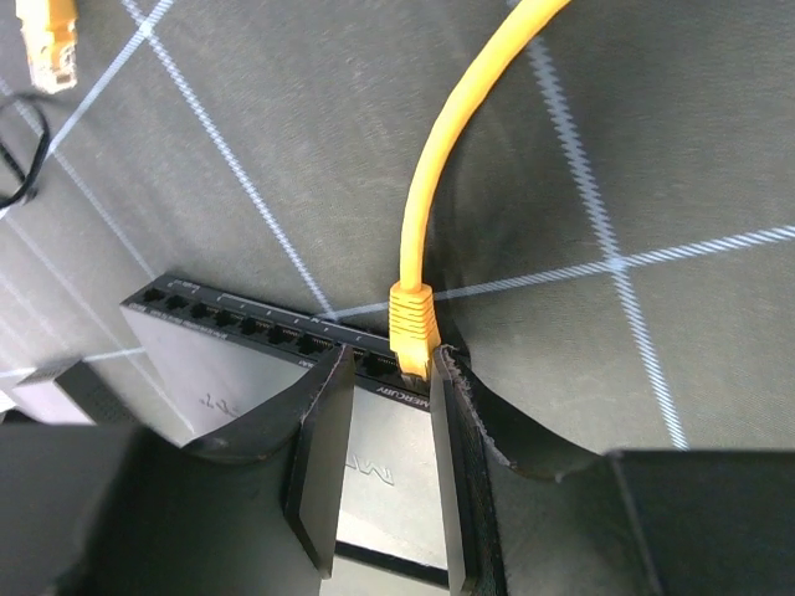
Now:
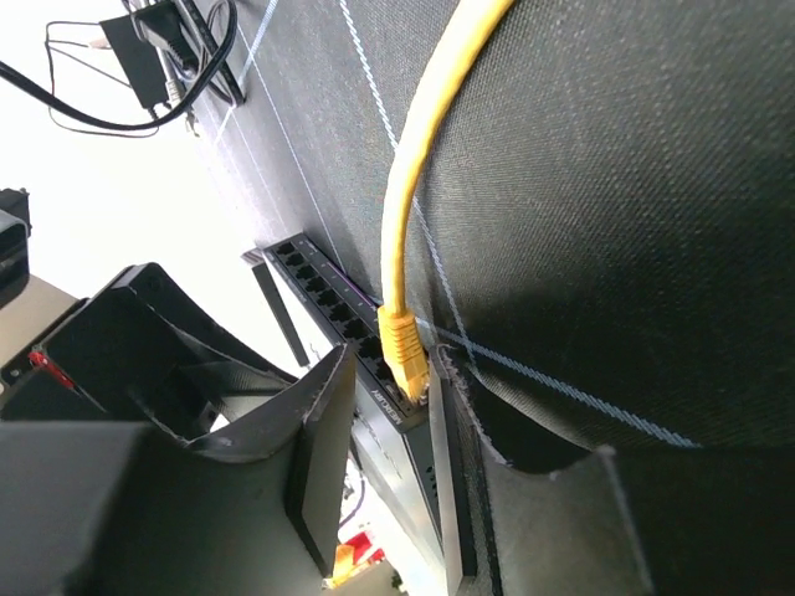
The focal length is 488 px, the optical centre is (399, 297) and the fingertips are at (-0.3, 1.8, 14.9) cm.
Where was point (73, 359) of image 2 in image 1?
out of view
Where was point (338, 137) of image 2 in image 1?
[179, 192]
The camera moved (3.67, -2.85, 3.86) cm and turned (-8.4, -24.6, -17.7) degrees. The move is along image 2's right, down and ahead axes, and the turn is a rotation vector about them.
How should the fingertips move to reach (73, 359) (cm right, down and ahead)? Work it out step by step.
Match in image 1: out of view, so can't triangulate
Depth by eye ≈ 19.6 cm
Right of the camera = (x − centre x) × depth / focal length = (73 − 399) × 19.6 / 488 = -13.1 cm
Down from the camera = (y − centre y) × depth / focal length = (359 − 297) × 19.6 / 488 = 2.5 cm
From the fingertips = (right, down, depth) − fingertips = (-13.1, 2.5, 19.6) − (-0.3, 1.8, 14.9) = (-12.8, 0.7, 4.7) cm
Would closing now pinch that exact spot? no
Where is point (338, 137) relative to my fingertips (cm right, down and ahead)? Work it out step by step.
Match in image 1: (179, 192)
Lens distortion: small
Corrected for the turn = (179, 192) rotated by (8.4, 24.6, 17.7) degrees = (445, 96)
Parallax in x = 445 − 338 = 107 px
Pixels from centre = 445 − 399 = 46 px
Depth = (focal length × move right − pixels from centre × move ahead) / parallax = (488 × 3.67 − 46 × 3.86) / 107 = (1790.96 − 177.56) / 107 = 1613.4 / 107 = 15.1 cm
Right of the camera = (x − centre x) × depth / focal length = (338 − 399) × 15.1 / 488 = -1.9 cm
Down from the camera = (y − centre y) × depth / focal length = (137 − 297) × 15.1 / 488 = -5.0 cm
From the fingertips = (right, down, depth) − fingertips = (-1.9, -5.0, 15.1) − (-0.3, 1.8, 14.9) = (-1.6, -6.8, 0.2) cm
Would closing now pinch that exact spot? no
